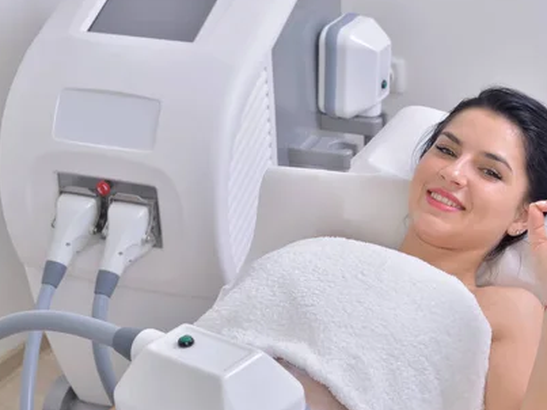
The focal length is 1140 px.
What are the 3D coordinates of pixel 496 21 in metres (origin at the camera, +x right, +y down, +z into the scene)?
(0.48, -0.39, 2.41)

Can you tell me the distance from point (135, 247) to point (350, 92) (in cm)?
57

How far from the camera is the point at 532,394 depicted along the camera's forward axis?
56.4 inches

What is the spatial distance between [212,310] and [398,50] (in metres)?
1.13

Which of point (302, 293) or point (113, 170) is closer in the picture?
point (302, 293)

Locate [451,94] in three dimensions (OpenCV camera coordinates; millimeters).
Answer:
(397, -247, 2527)

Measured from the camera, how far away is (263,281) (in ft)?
5.24

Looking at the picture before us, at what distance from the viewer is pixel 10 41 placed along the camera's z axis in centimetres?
229

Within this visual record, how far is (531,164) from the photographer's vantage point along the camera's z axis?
169 centimetres

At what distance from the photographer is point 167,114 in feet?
6.11

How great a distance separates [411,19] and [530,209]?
42.7 inches

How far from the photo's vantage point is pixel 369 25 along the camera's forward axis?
2.25 m

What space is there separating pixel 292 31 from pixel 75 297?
0.62m

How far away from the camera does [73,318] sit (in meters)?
1.22

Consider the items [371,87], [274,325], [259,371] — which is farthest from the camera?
[371,87]

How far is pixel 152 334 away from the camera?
1247 mm

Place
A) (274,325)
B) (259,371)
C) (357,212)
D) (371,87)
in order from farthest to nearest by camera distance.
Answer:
(371,87) → (357,212) → (274,325) → (259,371)

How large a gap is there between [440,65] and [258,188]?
26.6 inches

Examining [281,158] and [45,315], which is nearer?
[45,315]

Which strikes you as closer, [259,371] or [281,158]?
[259,371]

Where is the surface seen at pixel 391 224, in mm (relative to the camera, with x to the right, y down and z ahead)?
(189, 32, 1814)

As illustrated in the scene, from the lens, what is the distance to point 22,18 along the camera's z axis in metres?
2.31

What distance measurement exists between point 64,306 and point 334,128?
2.09ft
